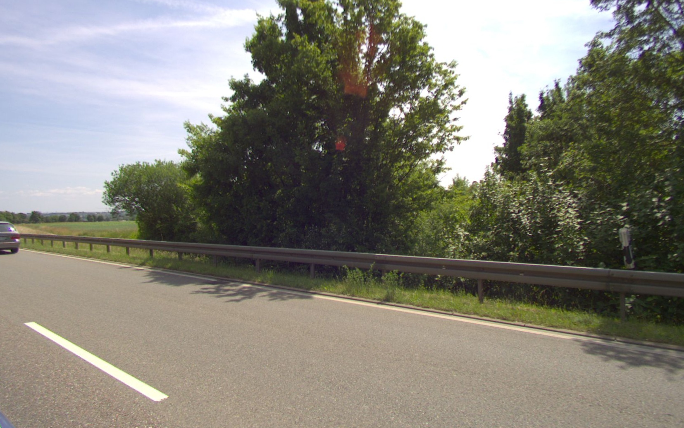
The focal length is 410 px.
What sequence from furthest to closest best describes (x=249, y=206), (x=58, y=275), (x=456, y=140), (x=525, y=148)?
(x=525, y=148) > (x=249, y=206) > (x=456, y=140) > (x=58, y=275)

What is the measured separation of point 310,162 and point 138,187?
93.9ft

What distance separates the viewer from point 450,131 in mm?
12219

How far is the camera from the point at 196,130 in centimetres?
1475

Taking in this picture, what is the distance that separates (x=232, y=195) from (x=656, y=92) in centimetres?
1433

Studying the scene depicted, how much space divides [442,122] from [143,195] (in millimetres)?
28081

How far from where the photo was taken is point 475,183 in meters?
10.4

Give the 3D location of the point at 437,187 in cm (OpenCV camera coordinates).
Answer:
(256, -70, 1124)

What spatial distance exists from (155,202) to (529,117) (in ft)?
93.7

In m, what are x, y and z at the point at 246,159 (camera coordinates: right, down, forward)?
(-3.33, -1.83, 14.10)

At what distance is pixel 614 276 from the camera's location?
6130 millimetres

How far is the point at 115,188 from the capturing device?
112 ft

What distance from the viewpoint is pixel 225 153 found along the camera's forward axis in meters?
14.3

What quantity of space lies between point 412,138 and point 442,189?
1772 millimetres

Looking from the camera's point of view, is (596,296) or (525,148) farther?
(525,148)

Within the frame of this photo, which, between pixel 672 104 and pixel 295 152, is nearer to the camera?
pixel 672 104

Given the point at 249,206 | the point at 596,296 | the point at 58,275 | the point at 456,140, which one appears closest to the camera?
the point at 596,296

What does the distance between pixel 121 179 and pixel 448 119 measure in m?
31.1

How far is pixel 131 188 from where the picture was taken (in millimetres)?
34847

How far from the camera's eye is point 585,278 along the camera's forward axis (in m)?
6.33

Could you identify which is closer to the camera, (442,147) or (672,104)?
(672,104)

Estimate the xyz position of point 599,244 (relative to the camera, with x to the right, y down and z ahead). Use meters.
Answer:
(4.85, 0.56, 8.11)

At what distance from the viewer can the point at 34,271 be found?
11.8 m
